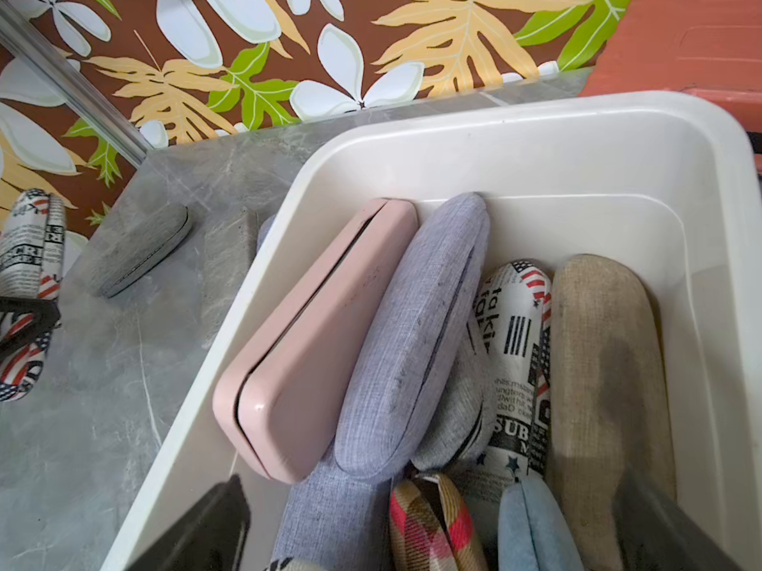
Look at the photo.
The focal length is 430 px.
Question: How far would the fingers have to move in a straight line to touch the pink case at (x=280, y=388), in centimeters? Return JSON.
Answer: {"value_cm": 10.6}

